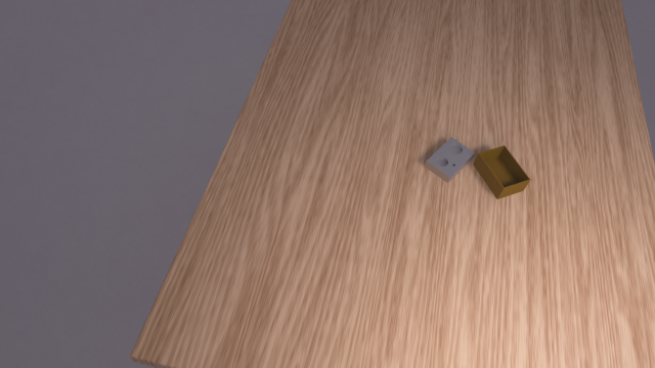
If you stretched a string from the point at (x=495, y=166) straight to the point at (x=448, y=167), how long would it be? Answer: 102 millimetres
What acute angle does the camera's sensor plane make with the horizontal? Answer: 35°
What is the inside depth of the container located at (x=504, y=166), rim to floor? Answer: 34 millimetres
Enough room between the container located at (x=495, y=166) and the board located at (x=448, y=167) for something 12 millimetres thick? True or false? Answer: false
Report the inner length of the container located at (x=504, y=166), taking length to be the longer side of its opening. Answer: 83 millimetres
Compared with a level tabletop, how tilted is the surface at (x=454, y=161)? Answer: 0°
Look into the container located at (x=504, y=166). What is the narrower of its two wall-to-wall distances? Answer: 55 millimetres
